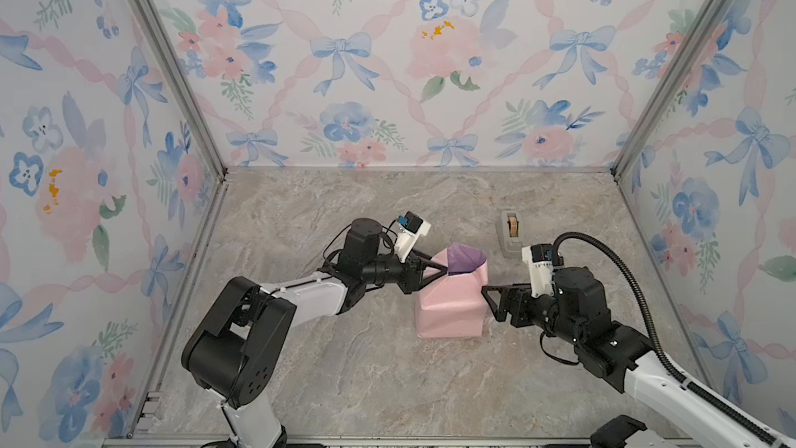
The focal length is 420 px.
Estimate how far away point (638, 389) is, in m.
0.552
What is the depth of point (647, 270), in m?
1.042
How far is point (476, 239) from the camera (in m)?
1.096
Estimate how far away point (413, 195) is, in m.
1.190
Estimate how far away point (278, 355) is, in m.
0.513
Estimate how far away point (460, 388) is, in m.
0.850
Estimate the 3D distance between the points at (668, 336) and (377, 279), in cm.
67.2
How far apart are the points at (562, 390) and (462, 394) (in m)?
0.204
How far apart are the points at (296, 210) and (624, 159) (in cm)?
96.3
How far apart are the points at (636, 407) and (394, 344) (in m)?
0.497
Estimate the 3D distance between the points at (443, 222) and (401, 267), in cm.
35.7
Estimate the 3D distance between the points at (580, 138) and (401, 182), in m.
0.534
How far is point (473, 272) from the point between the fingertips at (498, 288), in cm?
5.7
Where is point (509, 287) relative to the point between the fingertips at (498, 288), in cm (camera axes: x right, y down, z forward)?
-0.5, -1.9, -9.8
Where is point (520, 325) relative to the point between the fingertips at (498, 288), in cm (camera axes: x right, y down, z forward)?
1.5, 4.7, -9.8
